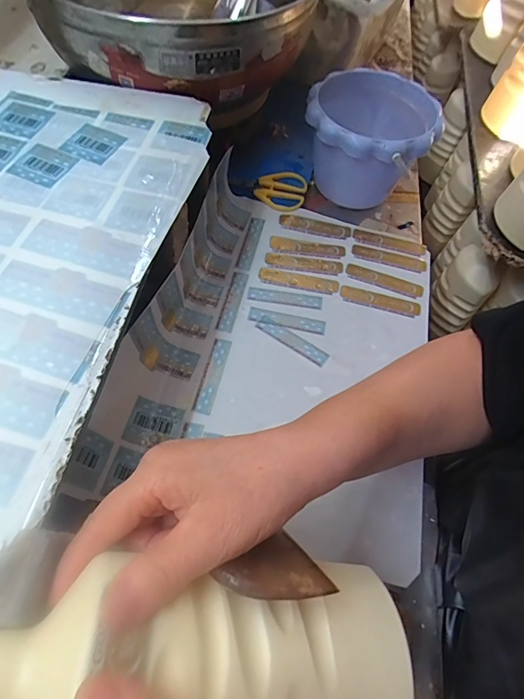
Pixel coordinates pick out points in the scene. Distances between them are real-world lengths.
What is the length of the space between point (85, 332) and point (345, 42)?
56.5 centimetres

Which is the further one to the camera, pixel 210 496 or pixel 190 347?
pixel 190 347

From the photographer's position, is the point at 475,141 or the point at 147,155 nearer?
the point at 147,155

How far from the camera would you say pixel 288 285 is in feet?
1.575

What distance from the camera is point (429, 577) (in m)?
0.343

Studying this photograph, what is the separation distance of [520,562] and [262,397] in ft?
0.788

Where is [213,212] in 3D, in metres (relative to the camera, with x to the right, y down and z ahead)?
(-0.057, -0.159, 0.484)

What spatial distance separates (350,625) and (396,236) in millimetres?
446

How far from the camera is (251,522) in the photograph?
0.647ft

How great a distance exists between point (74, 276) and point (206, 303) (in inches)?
6.73

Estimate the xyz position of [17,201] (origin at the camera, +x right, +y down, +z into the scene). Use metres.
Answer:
(-0.199, -0.121, 0.342)

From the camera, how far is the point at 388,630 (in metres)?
0.225

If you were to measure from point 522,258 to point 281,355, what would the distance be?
323mm

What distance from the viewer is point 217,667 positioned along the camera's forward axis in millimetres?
186

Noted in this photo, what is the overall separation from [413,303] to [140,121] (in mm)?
343

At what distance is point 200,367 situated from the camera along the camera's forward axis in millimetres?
419

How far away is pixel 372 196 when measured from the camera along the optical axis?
0.541m

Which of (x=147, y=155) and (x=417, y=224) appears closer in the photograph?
(x=147, y=155)

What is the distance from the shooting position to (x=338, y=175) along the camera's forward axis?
513 mm

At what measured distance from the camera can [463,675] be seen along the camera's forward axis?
0.240m

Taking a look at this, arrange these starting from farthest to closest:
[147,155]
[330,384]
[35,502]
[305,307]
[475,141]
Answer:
[475,141] → [305,307] → [330,384] → [147,155] → [35,502]

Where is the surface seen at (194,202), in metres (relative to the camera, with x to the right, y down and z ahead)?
(-0.065, -0.141, 0.403)

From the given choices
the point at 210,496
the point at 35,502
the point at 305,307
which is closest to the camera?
the point at 210,496
